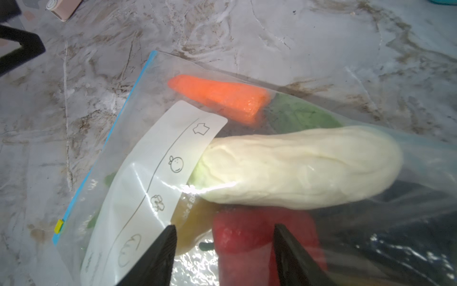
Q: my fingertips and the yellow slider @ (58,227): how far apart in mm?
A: Approximately 250 millimetres.
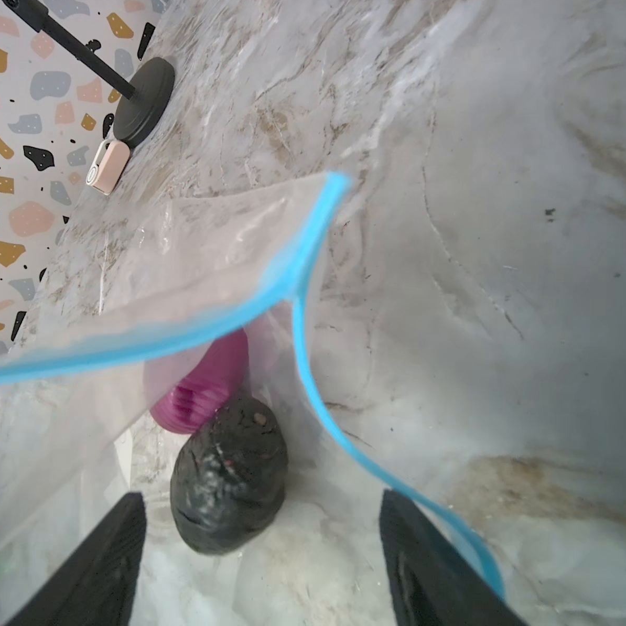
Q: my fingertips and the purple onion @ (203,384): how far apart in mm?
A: Approximately 118 millimetres.
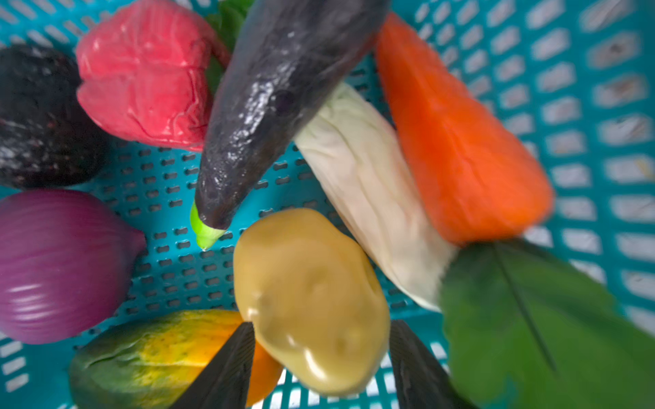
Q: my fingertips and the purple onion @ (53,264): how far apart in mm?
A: Approximately 134 millimetres.
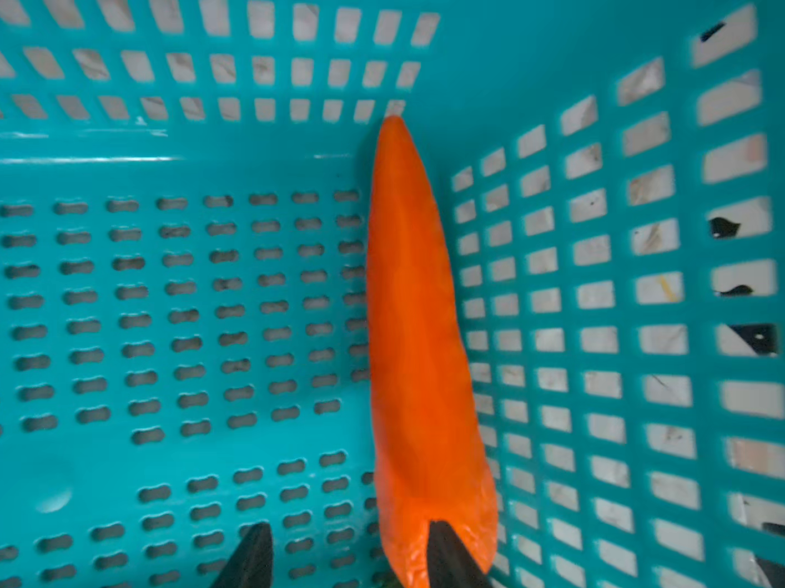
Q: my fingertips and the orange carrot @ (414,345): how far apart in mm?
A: Approximately 56 millimetres.
